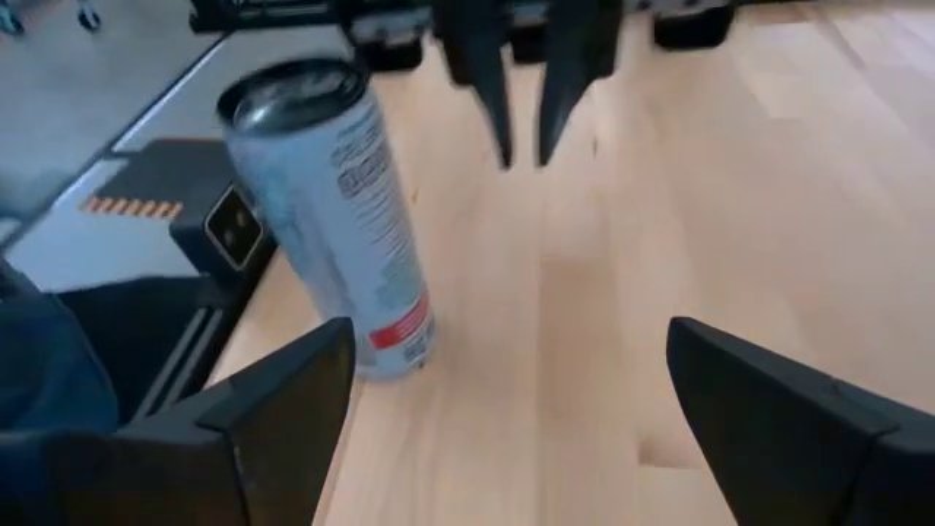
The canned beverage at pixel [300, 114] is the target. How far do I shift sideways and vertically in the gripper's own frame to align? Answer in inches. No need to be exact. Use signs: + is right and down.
[-3, -2]

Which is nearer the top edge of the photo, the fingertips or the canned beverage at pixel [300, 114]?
the canned beverage at pixel [300, 114]

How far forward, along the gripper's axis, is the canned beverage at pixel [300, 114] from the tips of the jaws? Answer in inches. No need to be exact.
3

